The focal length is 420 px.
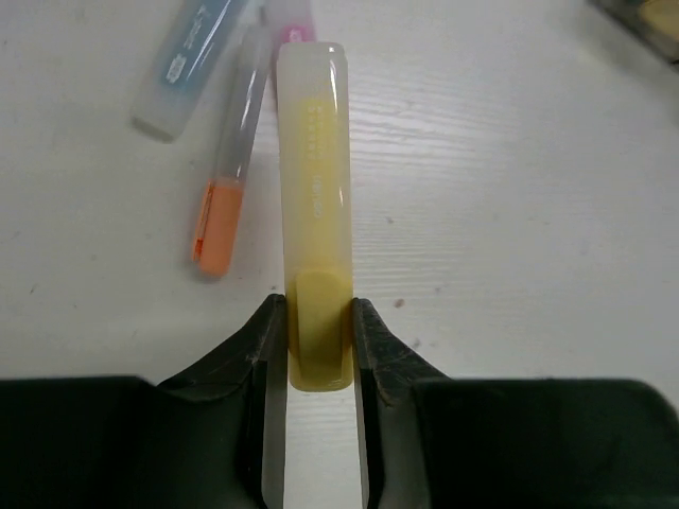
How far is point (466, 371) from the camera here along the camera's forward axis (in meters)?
0.248

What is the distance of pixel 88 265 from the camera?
19.5 cm

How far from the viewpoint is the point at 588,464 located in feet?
0.099

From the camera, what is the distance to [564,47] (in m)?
0.254

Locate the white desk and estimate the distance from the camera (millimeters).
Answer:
(509, 212), 250 millimeters

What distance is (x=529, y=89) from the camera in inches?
9.81

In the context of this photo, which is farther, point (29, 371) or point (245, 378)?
point (29, 371)

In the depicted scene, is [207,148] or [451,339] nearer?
[207,148]

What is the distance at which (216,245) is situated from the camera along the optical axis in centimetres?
19.4

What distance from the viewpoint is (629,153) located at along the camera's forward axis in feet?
0.885

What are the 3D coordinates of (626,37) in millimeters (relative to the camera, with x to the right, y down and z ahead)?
(183, -144, 265)

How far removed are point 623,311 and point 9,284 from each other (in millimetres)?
351

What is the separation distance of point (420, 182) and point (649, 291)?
0.599ft

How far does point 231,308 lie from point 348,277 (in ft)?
0.313

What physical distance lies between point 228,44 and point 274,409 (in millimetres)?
179

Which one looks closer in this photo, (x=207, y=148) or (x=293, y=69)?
(x=293, y=69)

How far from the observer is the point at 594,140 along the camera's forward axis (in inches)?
10.34

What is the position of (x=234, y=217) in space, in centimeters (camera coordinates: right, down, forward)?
(-5.1, -2.0, 19.7)
